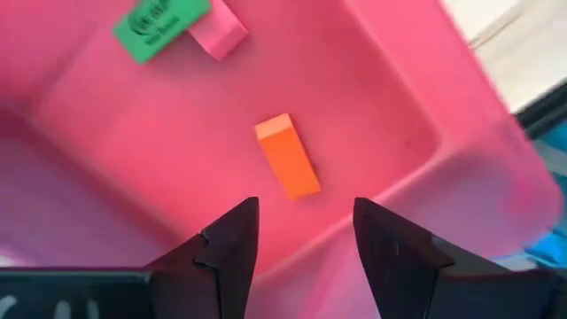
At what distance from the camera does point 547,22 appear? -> approx. 5 inches
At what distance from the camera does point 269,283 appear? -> approx. 8 inches
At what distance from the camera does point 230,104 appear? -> approx. 6 inches
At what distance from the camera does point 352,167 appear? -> approx. 7 inches
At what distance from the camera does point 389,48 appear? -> approx. 6 inches
